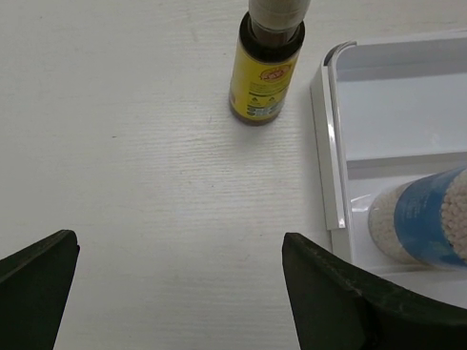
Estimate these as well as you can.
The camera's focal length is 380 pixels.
Query: Is the slim yellow bottle within a radius of 300 mm around the gripper fingertips?
Result: Yes
Query: How far am I from the white tray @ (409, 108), measured at the fingertips in millimeters?
Result: The fingertips are 242 mm from the white tray.
